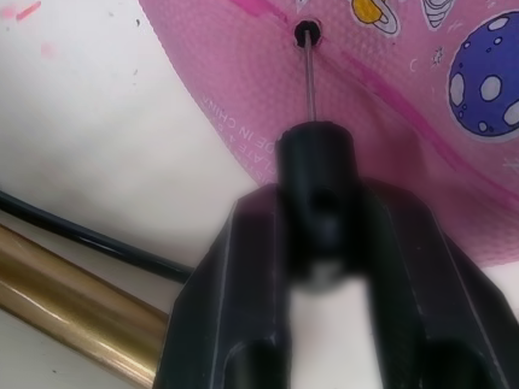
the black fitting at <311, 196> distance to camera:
0.091 meters
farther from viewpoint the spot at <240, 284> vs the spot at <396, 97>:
the spot at <396, 97>
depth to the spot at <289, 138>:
0.102 meters
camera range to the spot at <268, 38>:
0.118 meters
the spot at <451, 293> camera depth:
0.065 meters
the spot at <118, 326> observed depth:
0.183 meters
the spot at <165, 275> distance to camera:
0.199 meters
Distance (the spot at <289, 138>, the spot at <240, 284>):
0.043 meters
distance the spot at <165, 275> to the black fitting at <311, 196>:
0.123 meters
